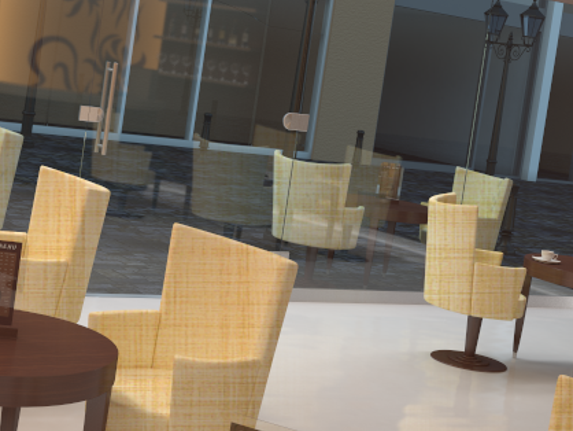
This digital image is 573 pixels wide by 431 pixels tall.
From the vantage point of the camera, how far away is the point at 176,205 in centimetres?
825

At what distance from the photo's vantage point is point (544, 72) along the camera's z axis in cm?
990

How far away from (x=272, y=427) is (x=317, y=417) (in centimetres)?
380

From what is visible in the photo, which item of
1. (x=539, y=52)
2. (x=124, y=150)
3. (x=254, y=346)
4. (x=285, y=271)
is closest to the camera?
(x=285, y=271)

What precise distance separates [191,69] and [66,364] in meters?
4.58

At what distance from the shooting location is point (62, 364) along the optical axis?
3.76 meters

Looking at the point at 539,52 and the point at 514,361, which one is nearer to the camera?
the point at 514,361

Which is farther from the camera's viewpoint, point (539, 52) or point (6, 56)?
point (539, 52)

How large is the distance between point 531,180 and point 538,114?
0.54 m

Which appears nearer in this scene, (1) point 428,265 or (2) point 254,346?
(2) point 254,346

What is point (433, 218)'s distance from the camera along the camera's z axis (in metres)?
7.63

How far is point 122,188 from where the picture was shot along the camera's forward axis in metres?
8.00

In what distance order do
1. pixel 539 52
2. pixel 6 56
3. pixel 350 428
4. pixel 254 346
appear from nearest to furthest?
pixel 254 346, pixel 350 428, pixel 6 56, pixel 539 52

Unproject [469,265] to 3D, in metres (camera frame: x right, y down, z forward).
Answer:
(1.10, 0.29, 7.44)

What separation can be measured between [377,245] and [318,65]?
4.89ft

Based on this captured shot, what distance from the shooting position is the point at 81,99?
25.3ft

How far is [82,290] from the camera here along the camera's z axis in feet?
18.6

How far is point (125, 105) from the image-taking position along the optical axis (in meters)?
7.90

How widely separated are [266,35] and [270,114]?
56 cm

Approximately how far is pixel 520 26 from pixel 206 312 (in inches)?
225

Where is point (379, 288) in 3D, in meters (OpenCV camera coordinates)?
(0.70, 0.55, 9.35)

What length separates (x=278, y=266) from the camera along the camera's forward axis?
4230 mm

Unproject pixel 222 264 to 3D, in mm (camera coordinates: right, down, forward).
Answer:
(-247, 186, 4709)
